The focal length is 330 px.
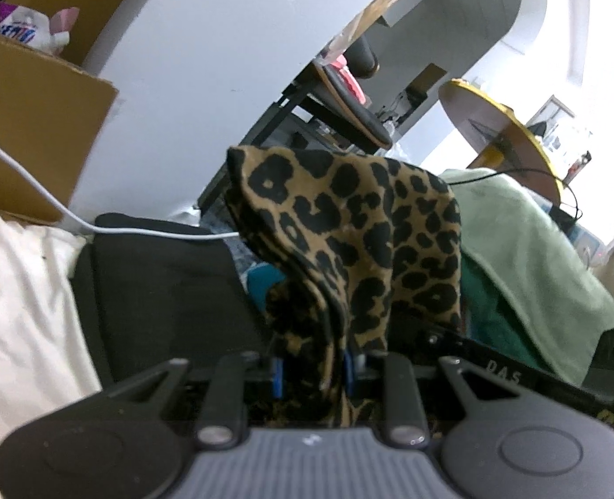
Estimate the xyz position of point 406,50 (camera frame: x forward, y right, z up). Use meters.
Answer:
(3.099, 1.101, 2.252)

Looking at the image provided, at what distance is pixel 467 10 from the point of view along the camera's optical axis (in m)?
2.692

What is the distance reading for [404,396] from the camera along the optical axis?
2.89 inches

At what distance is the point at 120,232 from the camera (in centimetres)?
37.6

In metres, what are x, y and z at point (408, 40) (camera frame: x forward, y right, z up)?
(3.079, 1.138, 2.391)

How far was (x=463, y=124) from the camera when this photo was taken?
3.278 ft

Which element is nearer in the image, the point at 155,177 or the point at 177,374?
the point at 177,374

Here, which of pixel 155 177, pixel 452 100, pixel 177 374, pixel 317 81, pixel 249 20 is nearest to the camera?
pixel 177 374

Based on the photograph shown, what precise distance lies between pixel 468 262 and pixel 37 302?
48.9cm

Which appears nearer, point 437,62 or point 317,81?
point 317,81

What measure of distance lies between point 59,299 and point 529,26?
2.468 meters

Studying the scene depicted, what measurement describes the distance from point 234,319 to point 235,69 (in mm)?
328

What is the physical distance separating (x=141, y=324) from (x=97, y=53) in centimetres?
36.1

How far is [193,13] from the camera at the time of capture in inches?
11.10

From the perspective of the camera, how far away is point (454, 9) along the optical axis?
2791 mm

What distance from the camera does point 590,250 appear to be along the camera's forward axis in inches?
12.83

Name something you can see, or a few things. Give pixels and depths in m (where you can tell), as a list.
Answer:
- white cable (125,231)
- cardboard box (28,127)
- pale green towel (535,260): 0.331 m
- leopard-print garment (359,233)

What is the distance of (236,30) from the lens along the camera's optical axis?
32.7cm
